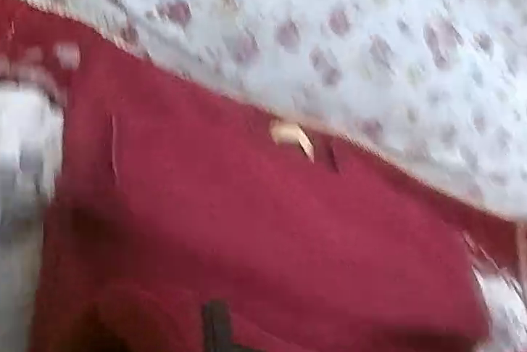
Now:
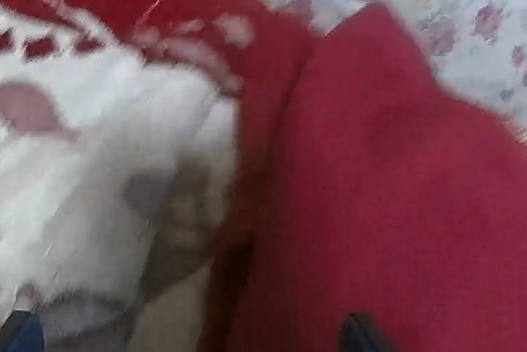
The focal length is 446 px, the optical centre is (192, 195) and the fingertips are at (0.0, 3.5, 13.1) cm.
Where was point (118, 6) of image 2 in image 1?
out of view
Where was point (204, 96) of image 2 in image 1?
[41, 108]
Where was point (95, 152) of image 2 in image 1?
out of view
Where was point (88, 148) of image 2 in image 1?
out of view
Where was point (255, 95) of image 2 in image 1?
[76, 105]
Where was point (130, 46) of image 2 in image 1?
out of view
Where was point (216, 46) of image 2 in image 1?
[51, 68]
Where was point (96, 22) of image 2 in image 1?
out of view
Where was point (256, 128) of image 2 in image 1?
[78, 130]
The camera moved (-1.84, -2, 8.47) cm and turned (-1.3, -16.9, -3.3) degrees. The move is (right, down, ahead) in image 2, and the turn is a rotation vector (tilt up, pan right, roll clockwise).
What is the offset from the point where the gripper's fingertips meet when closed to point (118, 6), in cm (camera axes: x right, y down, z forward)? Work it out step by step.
In image 1: out of view, so can't triangulate
Depth by eye ~ 27.6 cm
Right of the camera ~ -4.9 cm
Down from the camera ~ -12.6 cm
Offset = (right, down, depth) - fingertips = (-4.9, -12.6, 27.6) - (0.0, 3.5, 13.1) = (-4.9, -16.1, 14.5) cm
Would the fingertips close on that exact spot? no
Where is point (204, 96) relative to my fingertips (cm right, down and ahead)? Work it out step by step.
In image 1: (41, 108)
Lens distortion: too large to triangulate
Depth by eye ~ 22.6 cm
Right of the camera = (x - centre x) * depth / focal length = (204 - 192) * 22.6 / 446 = 0.6 cm
Down from the camera = (y - centre y) * depth / focal length = (96 - 195) * 22.6 / 446 = -5.0 cm
Offset = (right, down, depth) - fingertips = (0.6, -5.0, 22.6) - (0.0, 3.5, 13.1) = (0.6, -8.5, 9.5) cm
Would the fingertips close on that exact spot? no
